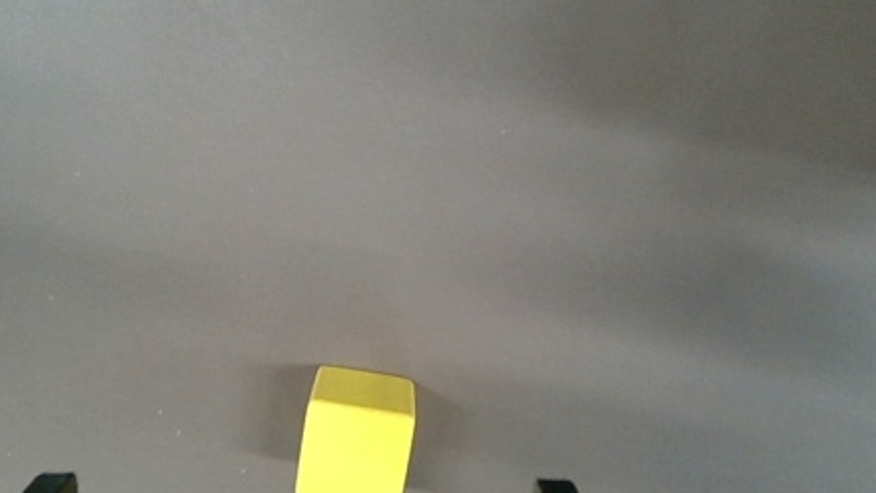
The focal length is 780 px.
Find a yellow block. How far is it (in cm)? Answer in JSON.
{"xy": [362, 414], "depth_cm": 35.4}
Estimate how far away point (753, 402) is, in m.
0.39
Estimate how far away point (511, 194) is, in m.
0.38
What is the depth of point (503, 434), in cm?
40.3
